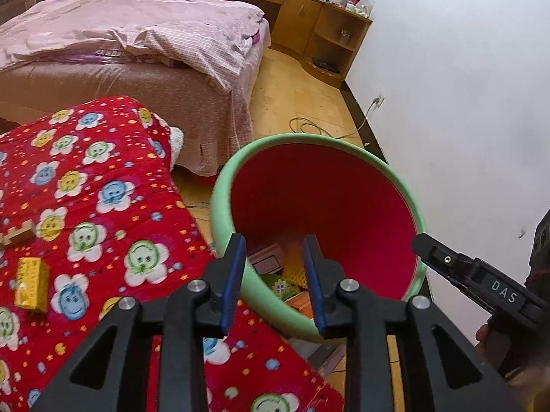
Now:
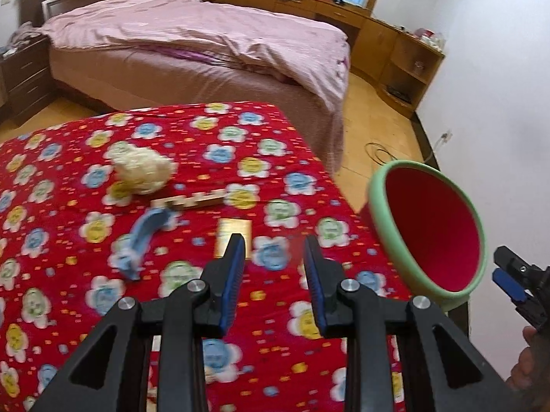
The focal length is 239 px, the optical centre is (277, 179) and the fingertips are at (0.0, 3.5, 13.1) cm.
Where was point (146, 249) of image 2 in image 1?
out of view
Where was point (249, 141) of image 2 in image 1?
[77, 150]
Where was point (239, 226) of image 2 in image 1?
[32, 266]
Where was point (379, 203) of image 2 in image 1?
[217, 208]
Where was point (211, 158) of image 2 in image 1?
[34, 182]
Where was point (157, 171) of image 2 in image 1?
out of view
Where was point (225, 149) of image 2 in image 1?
[50, 166]
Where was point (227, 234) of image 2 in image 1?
[21, 277]
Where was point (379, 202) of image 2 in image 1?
[217, 207]
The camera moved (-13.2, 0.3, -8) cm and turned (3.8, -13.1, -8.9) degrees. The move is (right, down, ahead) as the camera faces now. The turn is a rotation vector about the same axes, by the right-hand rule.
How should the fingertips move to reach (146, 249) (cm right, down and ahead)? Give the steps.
In image 1: out of view, so can't triangulate
Estimated depth ≈ 18.6 cm
Right of the camera ≈ -11.9 cm
Down from the camera ≈ 6.3 cm
Offset = (right, down, depth) - fingertips = (-11.9, 6.3, 18.6) - (0.0, 3.5, 13.1) = (-11.9, 2.8, 5.5) cm
If I closed now, would that point be between the fingertips? no
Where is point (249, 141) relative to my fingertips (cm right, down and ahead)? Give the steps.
In image 1: (77, 150)
Lens distortion: too large to triangulate
Estimated depth ≈ 32.9 cm
Right of the camera = (x - centre x) · depth / focal length = (249 - 277) · 32.9 / 239 = -3.9 cm
Down from the camera = (y - centre y) · depth / focal length = (141 - 179) · 32.9 / 239 = -5.2 cm
Offset = (right, down, depth) - fingertips = (-3.9, -5.2, 32.9) - (0.0, 3.5, 13.1) = (-3.9, -8.7, 19.8) cm
If I closed now, would that point be between the fingertips? no
